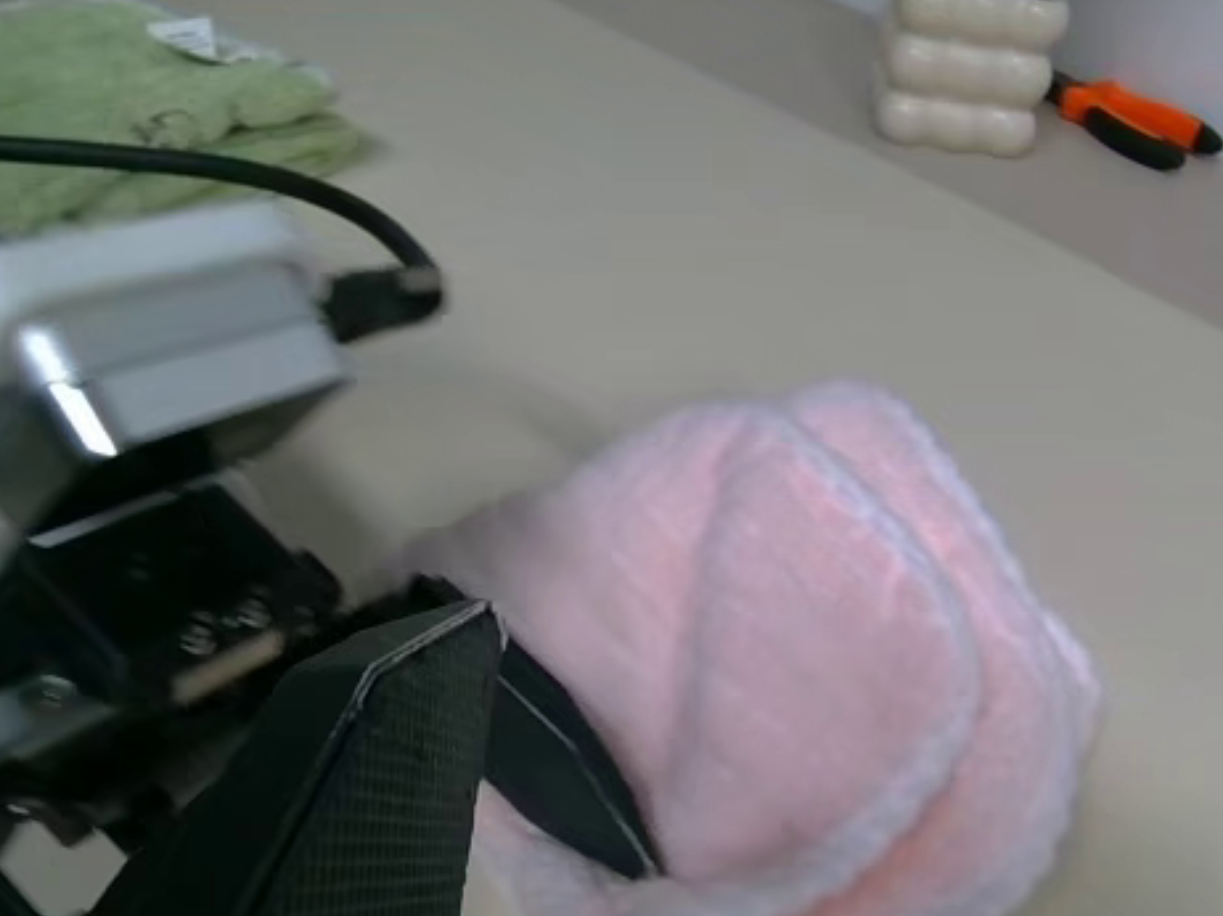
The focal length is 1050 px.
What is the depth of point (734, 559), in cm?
20.6
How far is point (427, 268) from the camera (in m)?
0.174
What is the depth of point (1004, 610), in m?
0.209
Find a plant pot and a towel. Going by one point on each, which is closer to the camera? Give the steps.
Plant pot: pixel (967, 51), depth ≈ 52.2 cm
Towel: pixel (808, 647), depth ≈ 19.9 cm
Comparison: 19.9 < 52.2
Closer to the camera: towel
